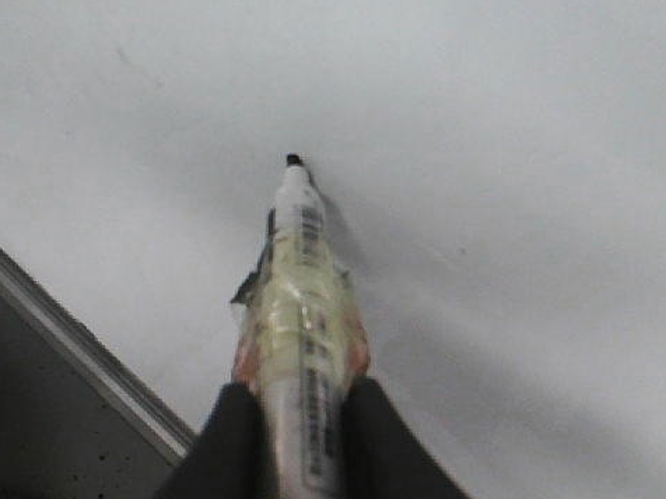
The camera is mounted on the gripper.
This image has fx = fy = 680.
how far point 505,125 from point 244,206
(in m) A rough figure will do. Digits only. 0.08
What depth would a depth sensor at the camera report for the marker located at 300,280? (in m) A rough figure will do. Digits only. 0.13
